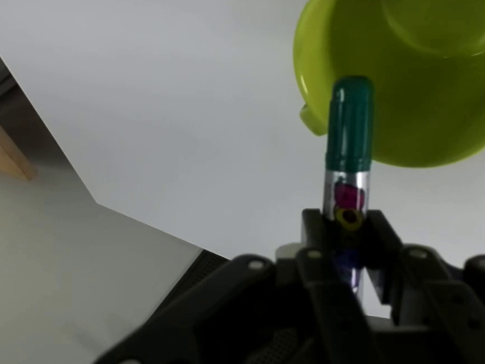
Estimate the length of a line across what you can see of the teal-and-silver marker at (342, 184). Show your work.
Actual size ≈ 1.7 cm
Edge pixels: (325, 183), (368, 187)
Apparent size = sqrt((368 - 325)^2 + (187 - 183)^2) = 43 px
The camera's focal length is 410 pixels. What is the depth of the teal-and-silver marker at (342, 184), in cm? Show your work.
Depth = focal length * actual size / apparent size = 410 * 1.7 / 43 = 16.2 cm
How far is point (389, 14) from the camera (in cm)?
22.2
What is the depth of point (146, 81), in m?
0.403
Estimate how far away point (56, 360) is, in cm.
85.8
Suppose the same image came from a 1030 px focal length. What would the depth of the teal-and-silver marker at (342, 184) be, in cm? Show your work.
Depth = focal length * actual size / apparent size = 1030 * 1.7 / 43 = 40.7 cm
